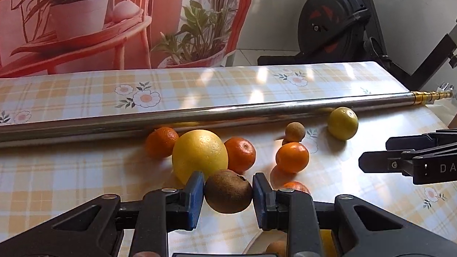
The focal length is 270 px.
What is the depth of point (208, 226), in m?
0.241
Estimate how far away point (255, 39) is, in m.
1.567
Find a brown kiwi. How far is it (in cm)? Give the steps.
Position in the image: (228, 190)
Edges: (228, 169), (228, 214)
Span in pixels = 214 - 169 = 45 px
Physical span ~ 2.4 cm
Distance = focal length * physical span / span in pixels = 270 * 2.4 / 45 = 14.4 cm
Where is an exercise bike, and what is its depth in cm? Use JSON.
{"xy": [359, 19], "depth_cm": 106.2}
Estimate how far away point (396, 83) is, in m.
0.575
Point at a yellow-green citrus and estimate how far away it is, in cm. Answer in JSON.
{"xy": [342, 122], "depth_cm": 35.4}
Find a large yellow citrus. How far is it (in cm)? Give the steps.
Position in the image: (199, 154)
Edges: (172, 162), (225, 147)
Span in pixels = sqrt((225 - 172)**2 + (162 - 147)**2) = 55 px
Physical span ~ 5.3 cm
Distance = focal length * physical span / span in pixels = 270 * 5.3 / 55 = 26.0 cm
